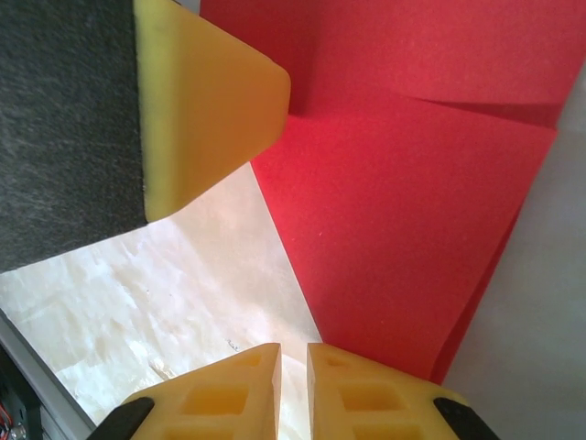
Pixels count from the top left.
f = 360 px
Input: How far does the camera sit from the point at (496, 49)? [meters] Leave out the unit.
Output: 0.063
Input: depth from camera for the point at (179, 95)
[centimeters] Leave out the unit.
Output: 4.8
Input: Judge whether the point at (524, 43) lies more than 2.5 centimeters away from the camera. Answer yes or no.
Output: yes
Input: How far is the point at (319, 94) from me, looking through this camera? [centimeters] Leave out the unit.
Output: 8.6
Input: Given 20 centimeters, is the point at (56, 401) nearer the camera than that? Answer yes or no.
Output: no
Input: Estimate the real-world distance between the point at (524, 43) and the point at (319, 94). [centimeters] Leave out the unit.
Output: 4.1
